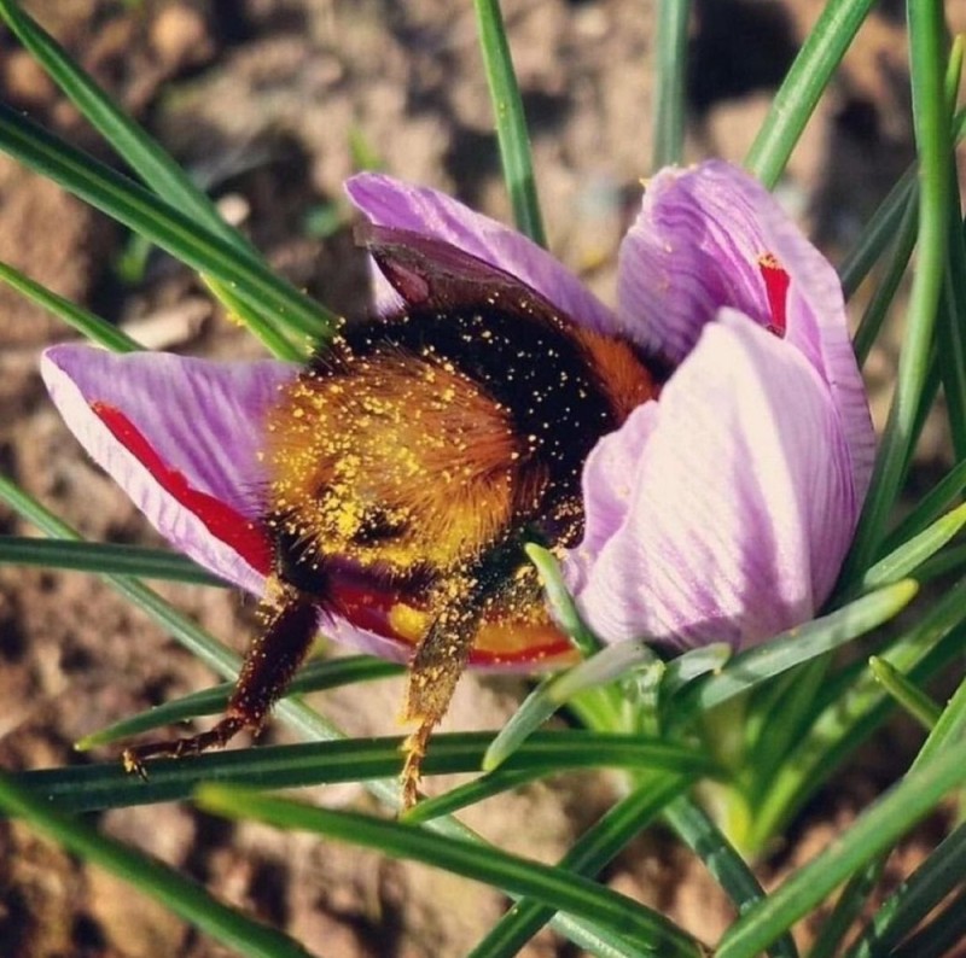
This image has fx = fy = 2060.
distance from the crocus flower located at (652, 488) to the narrow grass blade located at (353, 764) is roughly two centimetres
Seen from the camera, the crocus flower lies at a depth of nine centimetres.
The bumblebee sits nine centimetres from the camera.
